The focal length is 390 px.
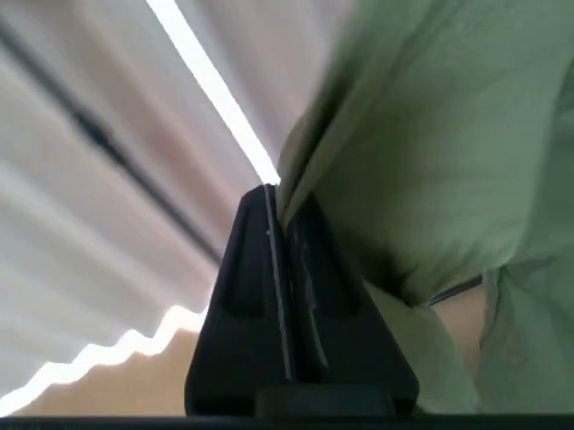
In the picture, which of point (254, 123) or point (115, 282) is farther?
point (115, 282)

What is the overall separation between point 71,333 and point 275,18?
105.4cm

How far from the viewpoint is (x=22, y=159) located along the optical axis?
26.11 inches

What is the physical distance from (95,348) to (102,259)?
0.470 meters

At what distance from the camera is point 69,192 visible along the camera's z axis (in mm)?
753

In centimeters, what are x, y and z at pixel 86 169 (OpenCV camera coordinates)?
(-40.3, -9.3, 75.5)

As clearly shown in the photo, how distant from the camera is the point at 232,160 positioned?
83.8 cm

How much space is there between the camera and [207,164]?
2.832 feet

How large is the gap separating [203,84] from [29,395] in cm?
133.4

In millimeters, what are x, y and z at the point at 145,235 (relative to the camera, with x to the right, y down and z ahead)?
(-348, 51, 938)

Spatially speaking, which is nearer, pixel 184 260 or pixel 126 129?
pixel 126 129

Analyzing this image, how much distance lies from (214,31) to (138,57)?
142mm

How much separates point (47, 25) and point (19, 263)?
566mm

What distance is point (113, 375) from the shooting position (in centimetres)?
126.1

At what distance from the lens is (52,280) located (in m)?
0.940

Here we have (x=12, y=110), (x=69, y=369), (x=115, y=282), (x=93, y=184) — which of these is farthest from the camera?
(x=69, y=369)

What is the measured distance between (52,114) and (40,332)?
0.736 metres

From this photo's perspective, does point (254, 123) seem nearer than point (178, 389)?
Yes

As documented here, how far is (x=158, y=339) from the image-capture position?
1.267 metres

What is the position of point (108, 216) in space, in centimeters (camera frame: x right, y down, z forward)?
(-39.8, 0.3, 84.1)

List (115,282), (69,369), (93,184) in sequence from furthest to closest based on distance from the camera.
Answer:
(69,369) > (115,282) > (93,184)

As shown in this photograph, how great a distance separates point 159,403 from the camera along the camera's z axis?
1154 millimetres

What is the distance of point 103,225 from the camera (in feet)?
2.752
